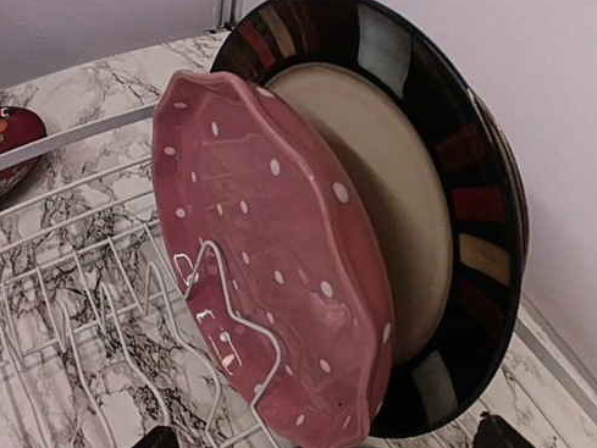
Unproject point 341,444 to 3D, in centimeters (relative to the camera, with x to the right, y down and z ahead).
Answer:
(1.7, 9.2, 15.9)

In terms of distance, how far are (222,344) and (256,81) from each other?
16.1 cm

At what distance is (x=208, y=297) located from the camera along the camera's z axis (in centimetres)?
25.6

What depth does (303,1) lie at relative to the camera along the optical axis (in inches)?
6.34

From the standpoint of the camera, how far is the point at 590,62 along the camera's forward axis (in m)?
0.244

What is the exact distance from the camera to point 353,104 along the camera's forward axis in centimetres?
16.8

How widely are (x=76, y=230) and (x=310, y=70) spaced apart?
9.78 inches

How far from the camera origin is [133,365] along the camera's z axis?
26.0cm

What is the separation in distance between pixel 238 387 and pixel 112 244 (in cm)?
15.1

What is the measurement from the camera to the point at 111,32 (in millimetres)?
535

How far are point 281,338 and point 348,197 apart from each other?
92mm

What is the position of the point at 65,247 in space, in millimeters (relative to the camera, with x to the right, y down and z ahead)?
(-191, 18, 309)

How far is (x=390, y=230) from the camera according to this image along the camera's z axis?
0.559 ft

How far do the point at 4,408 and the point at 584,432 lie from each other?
0.450 m

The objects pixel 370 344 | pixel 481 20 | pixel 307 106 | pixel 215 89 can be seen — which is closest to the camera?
pixel 370 344

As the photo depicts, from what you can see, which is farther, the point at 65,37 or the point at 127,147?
the point at 65,37

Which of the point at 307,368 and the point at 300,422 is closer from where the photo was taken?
the point at 307,368

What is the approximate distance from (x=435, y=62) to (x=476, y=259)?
0.067m

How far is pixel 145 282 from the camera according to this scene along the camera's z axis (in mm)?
303

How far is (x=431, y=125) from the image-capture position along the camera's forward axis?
13.7 centimetres

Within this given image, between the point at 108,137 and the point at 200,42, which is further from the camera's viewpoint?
the point at 200,42

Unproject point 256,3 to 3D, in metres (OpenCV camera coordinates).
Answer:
(-0.066, -0.335, 0.579)

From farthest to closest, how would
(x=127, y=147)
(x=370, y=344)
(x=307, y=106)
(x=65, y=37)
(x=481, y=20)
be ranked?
(x=65, y=37), (x=127, y=147), (x=481, y=20), (x=307, y=106), (x=370, y=344)
